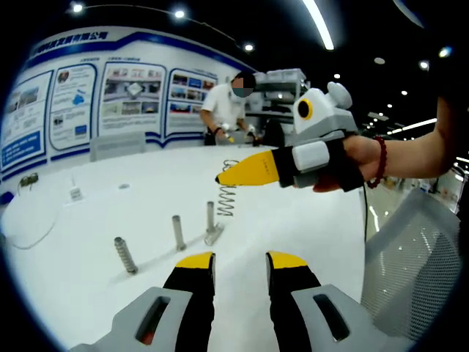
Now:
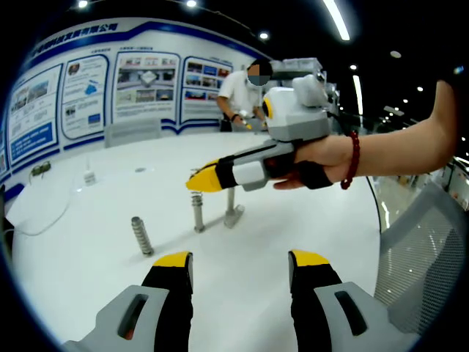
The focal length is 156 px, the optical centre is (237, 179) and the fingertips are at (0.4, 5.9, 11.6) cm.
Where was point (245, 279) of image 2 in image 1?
[226, 293]
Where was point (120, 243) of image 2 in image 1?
[105, 262]
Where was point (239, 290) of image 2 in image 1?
[221, 303]
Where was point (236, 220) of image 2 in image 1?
[217, 237]
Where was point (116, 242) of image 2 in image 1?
[102, 260]
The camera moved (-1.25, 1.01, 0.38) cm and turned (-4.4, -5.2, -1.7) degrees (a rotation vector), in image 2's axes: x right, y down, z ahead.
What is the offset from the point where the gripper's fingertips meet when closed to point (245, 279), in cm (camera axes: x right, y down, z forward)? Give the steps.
In image 1: (226, 293)
Lens distortion: too large to triangulate
Depth by eye ≈ 15.3 cm
Right of the camera ≈ 0.9 cm
Down from the camera ≈ 11.4 cm
Offset = (right, down, depth) − fingertips = (0.9, 11.4, 15.3) − (0.4, 5.9, 11.6) = (0.5, 5.5, 3.7) cm
If I closed now, would that point be between the fingertips? no
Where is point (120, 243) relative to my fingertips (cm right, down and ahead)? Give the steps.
In image 1: (105, 262)
Lens distortion: too large to triangulate
Depth by eye ≈ 16.6 cm
Right of the camera ≈ -17.2 cm
Down from the camera ≈ 9.4 cm
Offset = (right, down, depth) − fingertips = (-17.2, 9.4, 16.6) − (0.4, 5.9, 11.6) = (-17.6, 3.5, 5.0) cm
If I closed now, would that point be between the fingertips? no
